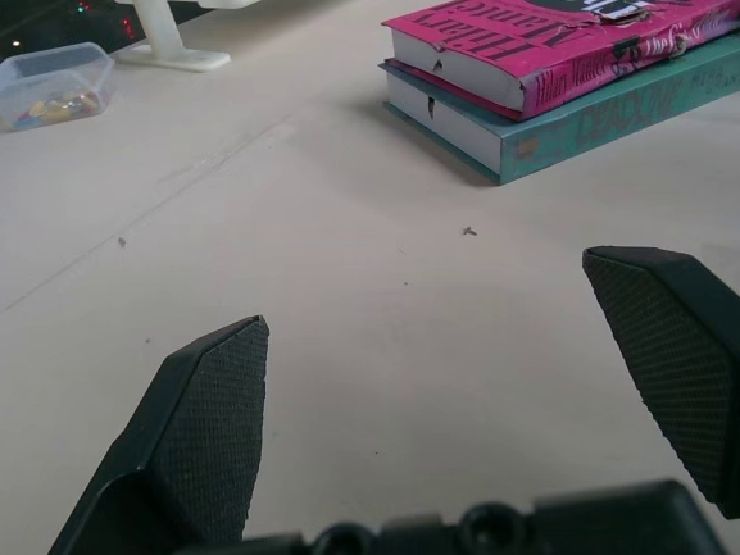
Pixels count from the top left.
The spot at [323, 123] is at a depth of 32.9 cm.
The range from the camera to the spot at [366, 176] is 27.5 cm.
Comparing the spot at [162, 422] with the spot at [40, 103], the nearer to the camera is the spot at [162, 422].
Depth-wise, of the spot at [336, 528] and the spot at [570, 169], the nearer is the spot at [336, 528].
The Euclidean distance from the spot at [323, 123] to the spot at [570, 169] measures 15.5 cm.
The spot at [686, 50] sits 29.0 cm from the camera.
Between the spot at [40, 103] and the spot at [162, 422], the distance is 48.5 cm.
